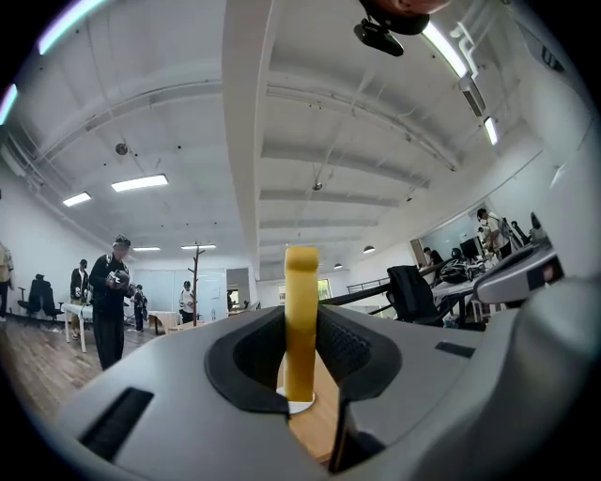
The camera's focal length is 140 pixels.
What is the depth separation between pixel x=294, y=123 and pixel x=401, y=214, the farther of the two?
Pixel x=401, y=214 is farther by 3.5 m.
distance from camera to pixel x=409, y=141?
Pixel x=409, y=141 sits about 2.2 m away.
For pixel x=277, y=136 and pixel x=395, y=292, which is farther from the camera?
Pixel x=277, y=136.
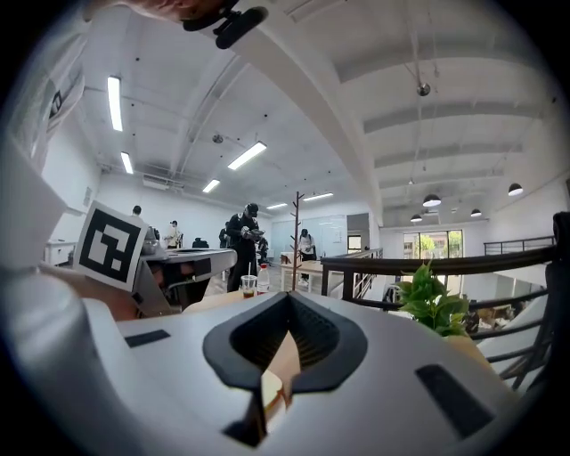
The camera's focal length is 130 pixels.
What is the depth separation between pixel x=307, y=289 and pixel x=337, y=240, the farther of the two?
Pixel x=337, y=240 is farther by 2.2 m.
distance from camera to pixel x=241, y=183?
Pixel x=241, y=183 sits about 5.6 m away.
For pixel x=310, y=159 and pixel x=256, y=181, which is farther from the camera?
Pixel x=256, y=181.
